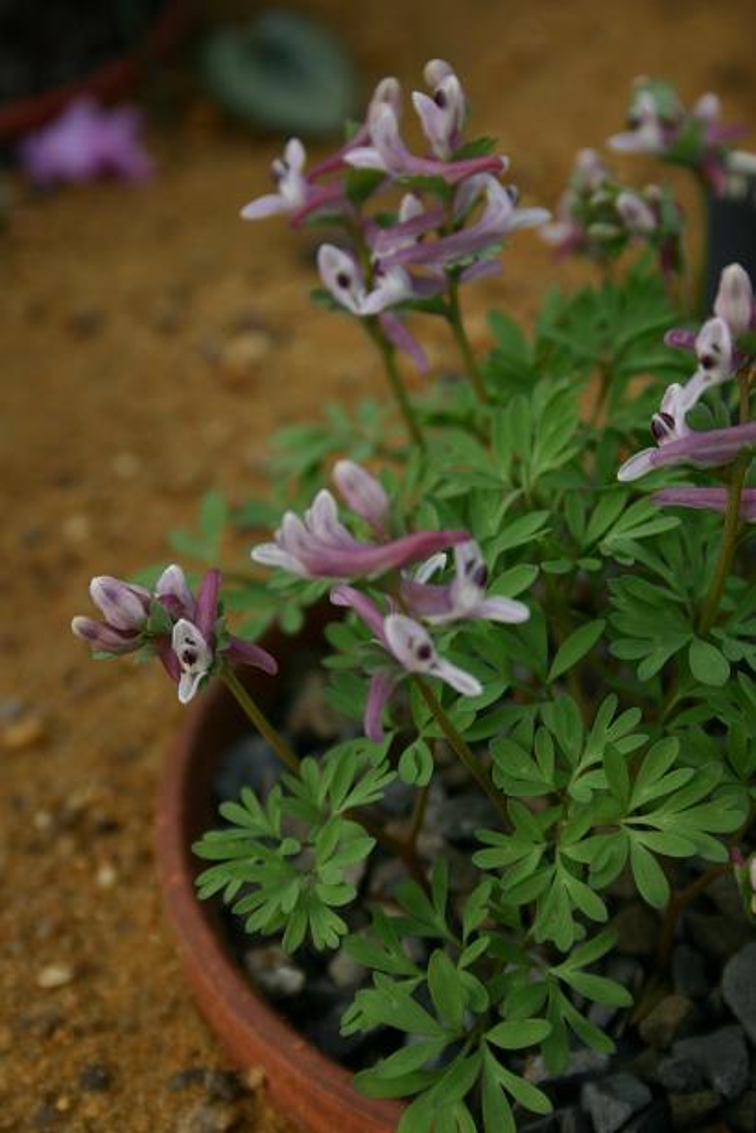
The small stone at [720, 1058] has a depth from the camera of 26cm.
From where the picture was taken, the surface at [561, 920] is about 25cm away.
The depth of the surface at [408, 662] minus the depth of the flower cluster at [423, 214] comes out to -4cm.
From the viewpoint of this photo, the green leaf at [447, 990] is 25cm away.
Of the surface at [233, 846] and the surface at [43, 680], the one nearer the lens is the surface at [233, 846].
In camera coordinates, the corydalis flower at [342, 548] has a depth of 23cm.
